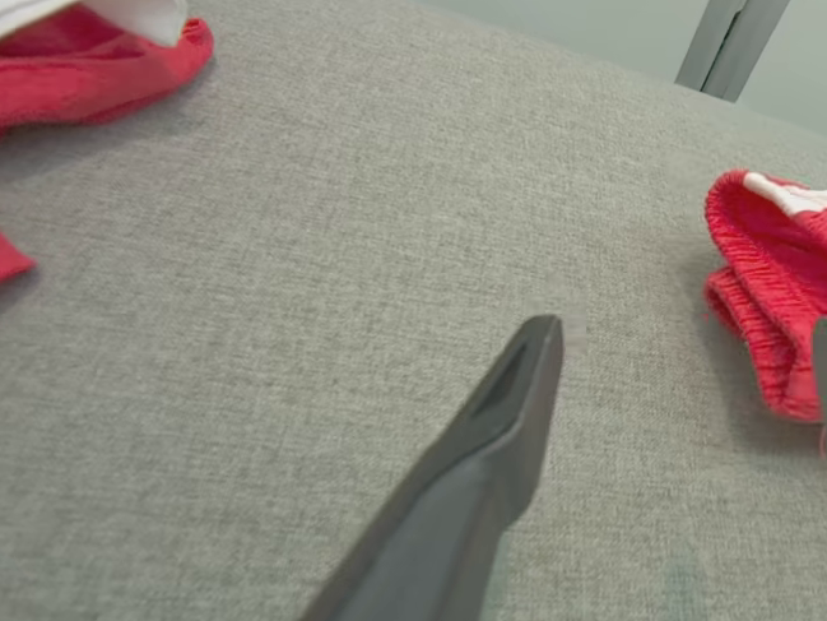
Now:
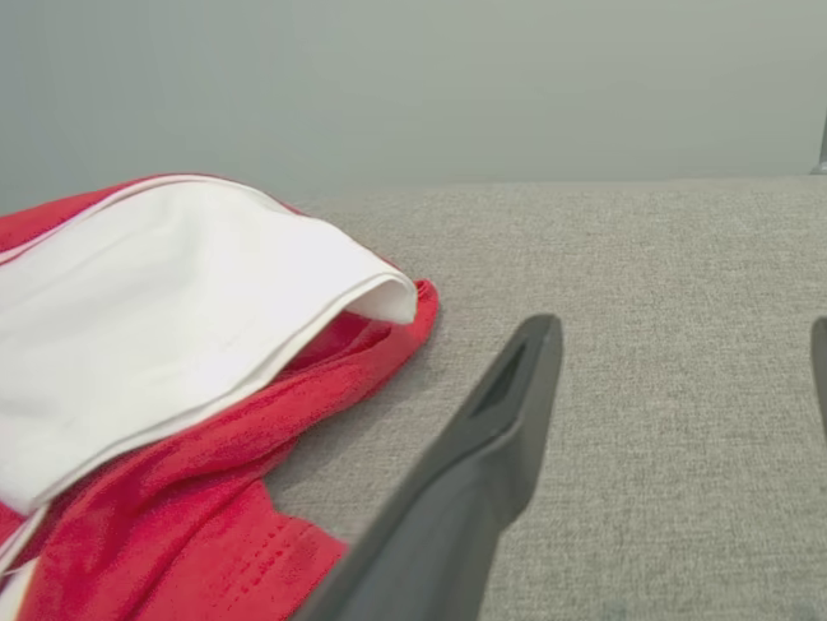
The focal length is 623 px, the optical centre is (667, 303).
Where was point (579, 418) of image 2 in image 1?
[352, 209]
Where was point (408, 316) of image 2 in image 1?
[168, 39]
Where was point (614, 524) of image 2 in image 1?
[365, 313]
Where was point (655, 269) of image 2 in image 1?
[477, 100]
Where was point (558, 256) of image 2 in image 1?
[373, 55]
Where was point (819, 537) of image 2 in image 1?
[571, 367]
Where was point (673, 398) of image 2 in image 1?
[462, 218]
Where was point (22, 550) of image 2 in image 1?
out of view
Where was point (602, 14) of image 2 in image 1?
out of view
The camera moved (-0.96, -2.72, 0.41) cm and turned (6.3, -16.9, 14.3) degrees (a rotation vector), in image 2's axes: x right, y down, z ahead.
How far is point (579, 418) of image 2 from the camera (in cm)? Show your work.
Match in image 1: (352, 209)
Lens distortion: small
Corrected for the turn = (352, 209) rotated by (-6.3, 16.9, -14.3) degrees = (554, 335)
Disparity in y = 335 - 418 = -83 px
Pixels from centre = 335 - 303 = 32 px
Depth = (focal length × move down - pixels from centre × move ahead) / disparity = (623 × (-2.72) - 32 × 0.41) / (-83) = (-1694.56 - 13.12) / (-83) = -1707.68 / (-83) = 20.6 cm
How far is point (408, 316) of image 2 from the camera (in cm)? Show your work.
Match in image 1: (168, 39)
Lens distortion: too large to triangulate
Depth ≈ 20.0 cm
